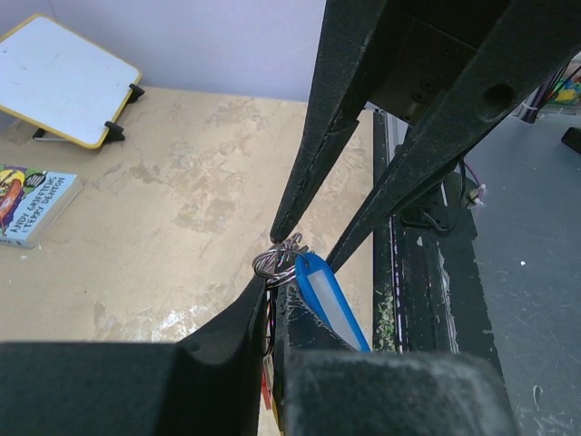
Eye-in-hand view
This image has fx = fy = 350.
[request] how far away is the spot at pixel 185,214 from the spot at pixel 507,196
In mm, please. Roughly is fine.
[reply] 522
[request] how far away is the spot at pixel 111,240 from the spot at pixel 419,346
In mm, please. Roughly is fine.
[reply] 434
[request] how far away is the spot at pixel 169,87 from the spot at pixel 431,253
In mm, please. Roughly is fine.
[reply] 720
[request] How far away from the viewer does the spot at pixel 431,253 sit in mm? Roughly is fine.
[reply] 501
